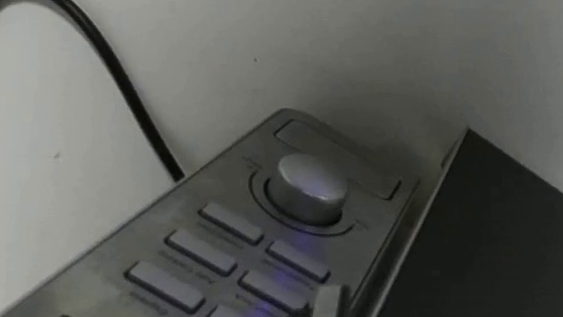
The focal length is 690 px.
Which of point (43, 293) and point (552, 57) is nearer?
point (43, 293)

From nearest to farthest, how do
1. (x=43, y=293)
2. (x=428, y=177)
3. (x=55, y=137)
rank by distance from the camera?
(x=43, y=293)
(x=428, y=177)
(x=55, y=137)

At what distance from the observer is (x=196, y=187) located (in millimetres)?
260

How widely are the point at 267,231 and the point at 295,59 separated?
130 millimetres

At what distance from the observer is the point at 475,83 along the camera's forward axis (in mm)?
325

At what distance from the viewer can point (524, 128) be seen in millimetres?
323

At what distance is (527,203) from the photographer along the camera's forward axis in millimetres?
306

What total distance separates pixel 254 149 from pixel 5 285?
0.278 m

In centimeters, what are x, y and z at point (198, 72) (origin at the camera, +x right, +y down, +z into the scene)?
(-4.2, -4.4, 38.2)

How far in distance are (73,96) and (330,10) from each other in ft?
0.534

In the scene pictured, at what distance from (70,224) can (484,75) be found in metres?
0.274

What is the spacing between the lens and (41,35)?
0.410 meters

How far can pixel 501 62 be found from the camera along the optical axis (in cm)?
31.7

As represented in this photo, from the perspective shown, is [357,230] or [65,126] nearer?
[357,230]

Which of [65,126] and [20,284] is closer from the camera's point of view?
[65,126]

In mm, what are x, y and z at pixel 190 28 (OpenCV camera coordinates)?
(-44, -65, 374)

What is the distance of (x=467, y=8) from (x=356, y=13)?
0.053 m

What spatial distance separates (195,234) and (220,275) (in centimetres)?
1.9

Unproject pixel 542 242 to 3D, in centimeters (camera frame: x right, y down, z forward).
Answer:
(11.4, 3.6, 28.7)

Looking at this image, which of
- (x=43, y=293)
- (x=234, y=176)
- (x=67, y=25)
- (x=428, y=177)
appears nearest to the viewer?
(x=43, y=293)

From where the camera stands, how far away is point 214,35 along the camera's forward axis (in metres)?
0.370

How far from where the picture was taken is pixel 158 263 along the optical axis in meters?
0.219

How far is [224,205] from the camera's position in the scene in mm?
256
